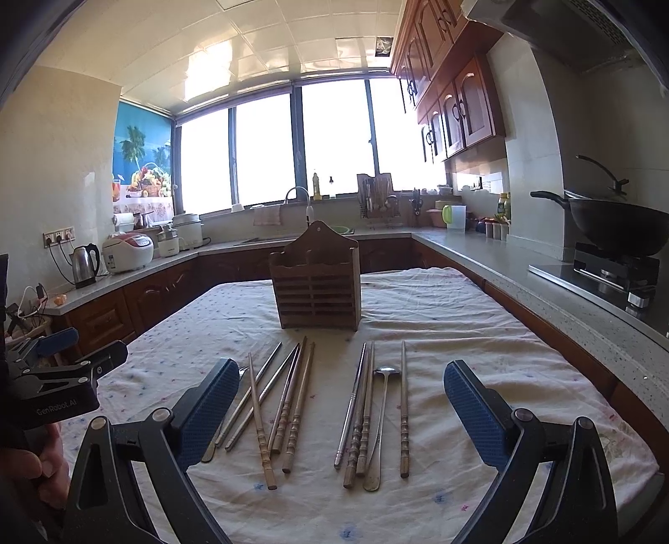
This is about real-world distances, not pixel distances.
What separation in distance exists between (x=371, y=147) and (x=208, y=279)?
170.4cm

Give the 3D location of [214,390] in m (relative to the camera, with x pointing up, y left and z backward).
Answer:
(-0.039, 0.047, -0.083)

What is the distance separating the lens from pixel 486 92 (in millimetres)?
700

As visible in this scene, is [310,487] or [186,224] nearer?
[310,487]

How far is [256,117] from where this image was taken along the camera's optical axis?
77.85 inches

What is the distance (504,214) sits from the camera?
1.12 metres

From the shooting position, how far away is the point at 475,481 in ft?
0.45

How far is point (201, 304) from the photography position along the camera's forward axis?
0.63m

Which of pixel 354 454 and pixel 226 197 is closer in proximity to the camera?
pixel 354 454

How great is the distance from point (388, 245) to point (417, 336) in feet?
3.81

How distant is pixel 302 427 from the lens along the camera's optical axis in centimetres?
22.7

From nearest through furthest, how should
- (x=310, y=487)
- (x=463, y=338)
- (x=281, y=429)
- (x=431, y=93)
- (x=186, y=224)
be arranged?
(x=310, y=487) < (x=281, y=429) < (x=463, y=338) < (x=431, y=93) < (x=186, y=224)

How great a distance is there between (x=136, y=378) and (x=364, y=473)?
0.36 m

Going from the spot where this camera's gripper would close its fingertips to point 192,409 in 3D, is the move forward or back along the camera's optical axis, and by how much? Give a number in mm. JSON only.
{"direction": "back", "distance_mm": 61}

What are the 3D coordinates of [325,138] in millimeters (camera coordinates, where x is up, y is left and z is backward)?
(1314, 123, -2011)

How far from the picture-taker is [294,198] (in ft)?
6.84

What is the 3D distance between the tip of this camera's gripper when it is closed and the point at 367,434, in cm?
12.9

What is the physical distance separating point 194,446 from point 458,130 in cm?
151.9

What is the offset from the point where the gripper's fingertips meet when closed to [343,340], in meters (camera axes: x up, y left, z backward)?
(-0.047, -0.005, -0.276)

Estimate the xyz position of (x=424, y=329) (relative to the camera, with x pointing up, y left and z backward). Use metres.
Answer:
(-0.070, -0.142, -0.412)

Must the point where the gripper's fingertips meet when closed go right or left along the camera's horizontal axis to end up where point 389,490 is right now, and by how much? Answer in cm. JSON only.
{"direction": "right", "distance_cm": 3.7}

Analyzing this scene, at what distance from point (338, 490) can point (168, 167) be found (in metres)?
2.85

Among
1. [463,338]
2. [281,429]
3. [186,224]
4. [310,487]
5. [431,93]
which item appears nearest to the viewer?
[310,487]

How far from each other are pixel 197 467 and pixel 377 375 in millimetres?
233

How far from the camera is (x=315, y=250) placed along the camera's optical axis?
471 millimetres

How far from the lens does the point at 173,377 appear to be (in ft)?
1.00
